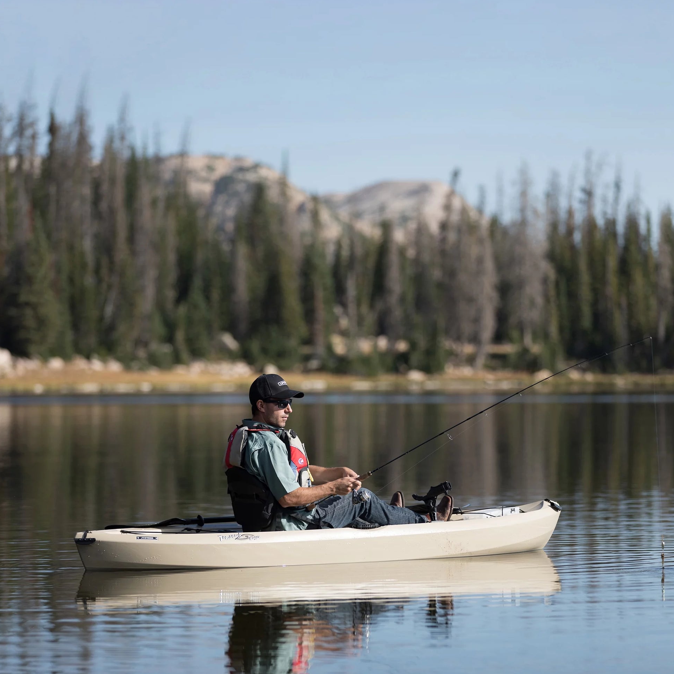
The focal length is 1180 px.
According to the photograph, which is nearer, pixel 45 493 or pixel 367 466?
pixel 45 493

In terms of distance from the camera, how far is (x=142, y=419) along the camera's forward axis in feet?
148

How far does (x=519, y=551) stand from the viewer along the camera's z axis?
13.4 m

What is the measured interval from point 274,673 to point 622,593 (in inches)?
161

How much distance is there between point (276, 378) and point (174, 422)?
106 feet

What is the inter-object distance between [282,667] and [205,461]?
18.6 metres

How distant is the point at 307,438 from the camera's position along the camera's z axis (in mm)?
33313

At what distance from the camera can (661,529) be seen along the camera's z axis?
49.7 feet

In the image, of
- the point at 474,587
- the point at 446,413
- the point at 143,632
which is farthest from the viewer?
the point at 446,413

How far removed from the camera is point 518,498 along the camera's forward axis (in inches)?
750

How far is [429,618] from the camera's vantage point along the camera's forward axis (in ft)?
32.5

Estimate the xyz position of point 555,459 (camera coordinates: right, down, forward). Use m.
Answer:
(4.97, 2.78, 26.92)

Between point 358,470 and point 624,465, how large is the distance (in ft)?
18.7

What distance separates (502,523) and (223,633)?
4.55 meters

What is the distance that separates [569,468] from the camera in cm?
2456

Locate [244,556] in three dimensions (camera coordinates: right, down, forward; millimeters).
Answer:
(-935, 2219, 11977)

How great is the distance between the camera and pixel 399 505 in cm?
1277

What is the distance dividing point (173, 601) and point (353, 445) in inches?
776

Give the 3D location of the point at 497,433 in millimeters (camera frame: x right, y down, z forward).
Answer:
(5081, 3037, 37343)

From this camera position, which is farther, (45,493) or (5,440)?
(5,440)

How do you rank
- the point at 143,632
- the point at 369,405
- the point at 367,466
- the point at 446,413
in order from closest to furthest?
the point at 143,632
the point at 367,466
the point at 446,413
the point at 369,405

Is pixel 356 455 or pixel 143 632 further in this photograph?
pixel 356 455

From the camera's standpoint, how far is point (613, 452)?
28249 mm
